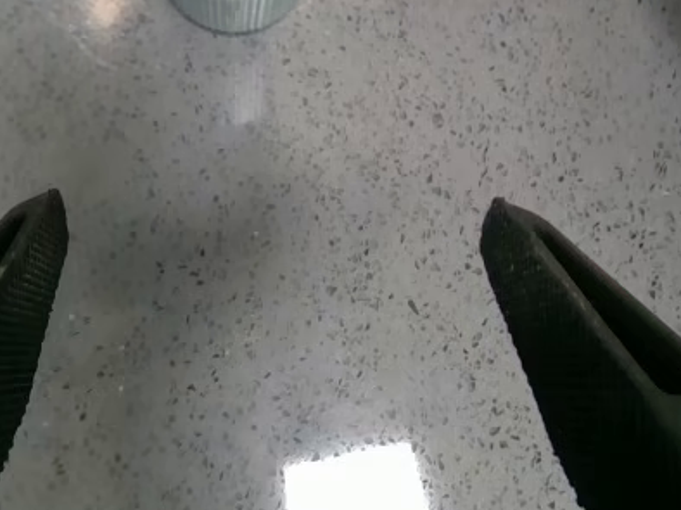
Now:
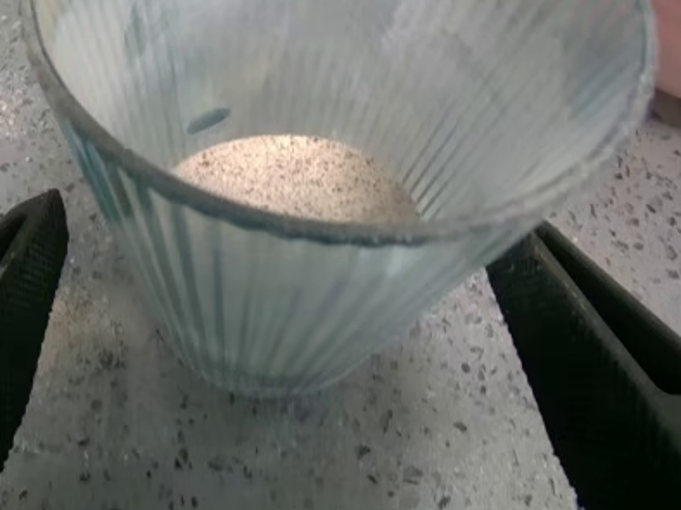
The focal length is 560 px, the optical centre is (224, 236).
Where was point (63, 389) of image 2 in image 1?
[119, 35]
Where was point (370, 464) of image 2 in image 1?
[289, 68]
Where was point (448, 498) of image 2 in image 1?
[330, 84]
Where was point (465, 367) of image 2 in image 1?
[349, 18]
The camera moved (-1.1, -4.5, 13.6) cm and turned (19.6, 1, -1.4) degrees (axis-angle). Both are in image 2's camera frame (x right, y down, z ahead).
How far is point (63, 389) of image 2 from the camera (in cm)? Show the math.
Same point in image 1: (119, 35)
Lens distortion: small
Corrected for the turn = (119, 35) rotated by (-19.6, -1, 1.4) degrees = (118, 232)
Shift in y = 232 - 389 = -157 px
Pixels from centre = 232 - 236 = -4 px
Depth = (focal length · move down - pixels from centre · move ahead) / shift = (560 · (-4.5) - (-4) · 13.6) / (-157) = (-2520 - (-54.4)) / (-157) = -2465.6 / (-157) = 15.7 cm
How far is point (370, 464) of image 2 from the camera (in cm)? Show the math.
Same point in image 1: (289, 68)
Lens distortion: small
Corrected for the turn = (289, 68) rotated by (-19.6, -1, 1.4) degrees = (278, 266)
Shift in y = 266 - 464 = -198 px
Pixels from centre = 266 - 236 = 30 px
Depth = (focal length · move down - pixels from centre · move ahead) / shift = (560 · (-4.5) - 30 · 13.6) / (-198) = (-2520 - 408) / (-198) = -2928 / (-198) = 14.8 cm
